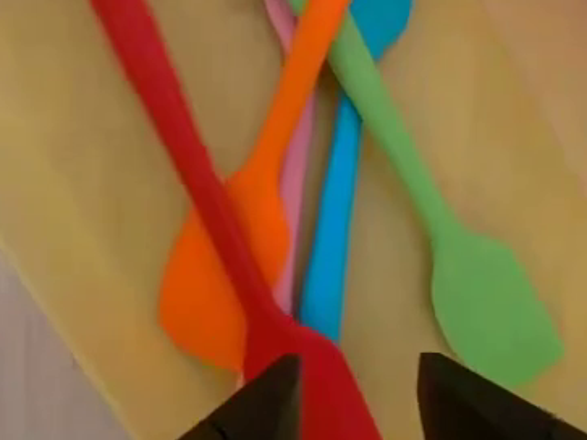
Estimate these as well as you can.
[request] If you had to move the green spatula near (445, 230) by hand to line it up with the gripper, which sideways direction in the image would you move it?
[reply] left
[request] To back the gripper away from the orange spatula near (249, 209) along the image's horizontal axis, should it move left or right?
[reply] right
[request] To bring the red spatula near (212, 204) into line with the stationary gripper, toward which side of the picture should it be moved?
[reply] right
